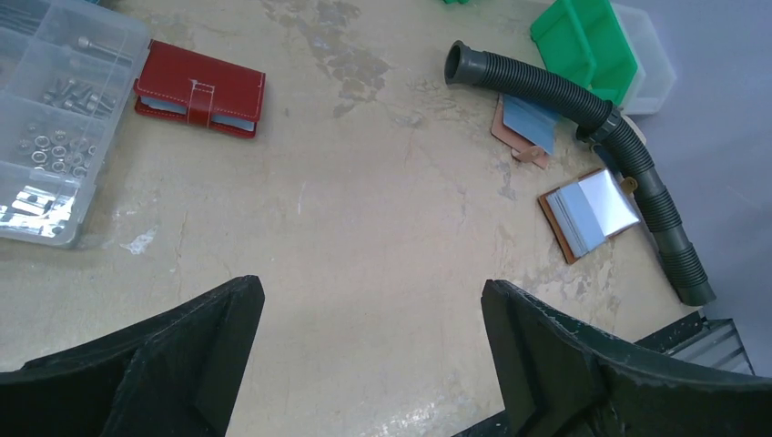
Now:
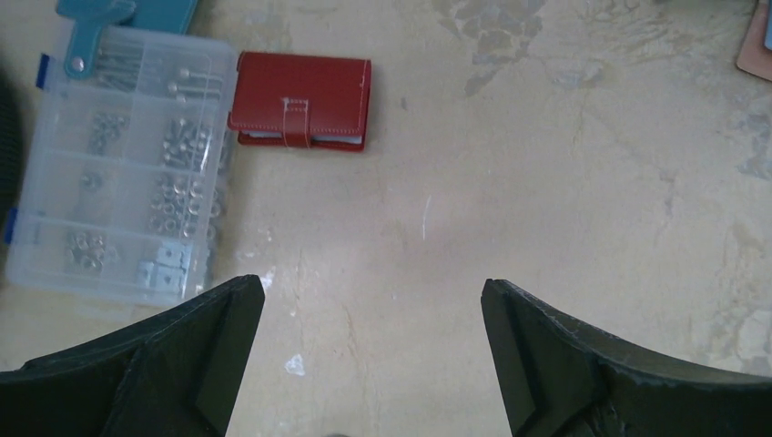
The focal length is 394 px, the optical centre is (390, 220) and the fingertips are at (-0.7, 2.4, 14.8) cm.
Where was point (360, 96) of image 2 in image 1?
[258, 94]
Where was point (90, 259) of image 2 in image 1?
out of view
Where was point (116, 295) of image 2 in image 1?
out of view
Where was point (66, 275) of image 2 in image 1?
out of view
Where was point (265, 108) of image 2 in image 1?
[173, 83]
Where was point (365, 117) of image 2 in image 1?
[259, 111]
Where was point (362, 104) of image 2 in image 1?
[259, 100]
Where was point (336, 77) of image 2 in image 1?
[238, 77]
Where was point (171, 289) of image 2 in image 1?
[27, 234]
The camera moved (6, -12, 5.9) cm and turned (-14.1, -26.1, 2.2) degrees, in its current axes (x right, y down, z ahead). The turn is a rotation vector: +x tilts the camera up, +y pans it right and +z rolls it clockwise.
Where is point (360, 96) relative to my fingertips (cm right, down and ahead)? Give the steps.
Match in image 1: (258, 94)
Lens distortion: small
Corrected for the turn = (258, 94) rotated by (14.1, 26.1, -2.2) degrees = (432, -14)
Parallax in y = -14 - 96 = -110 px
Pixels from centre = -14 - 220 = -234 px
Depth = (focal length * move down - pixels from centre * move ahead) / parallax = (394 * (-12) - (-234) * 5.9) / (-110) = (-4728 - (-1380.6)) / (-110) = -3347.4 / (-110) = 30.4 cm
Right of the camera = (x - centre x) * depth / focal length = (360 - 390) * 30.4 / 394 = -2.3 cm
Down from the camera = (y - centre y) * depth / focal length = (96 - 220) * 30.4 / 394 = -9.6 cm
Offset = (right, down, depth) - fingertips = (-2.3, -9.6, 30.4) - (-0.7, 2.4, 14.8) = (-1.6, -12.0, 15.6) cm
If I closed now, would that point be between the fingertips? no
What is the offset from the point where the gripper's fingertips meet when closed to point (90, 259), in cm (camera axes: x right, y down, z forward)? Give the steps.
Match in image 1: out of view, so can't triangulate
Depth ≈ 28.7 cm
Right of the camera ≈ -22.2 cm
Down from the camera ≈ 2.9 cm
Offset = (right, down, depth) - fingertips = (-22.2, 2.9, 28.7) - (-0.7, 2.4, 14.8) = (-21.5, 0.5, 13.9) cm
If I closed now, would that point be between the fingertips? no
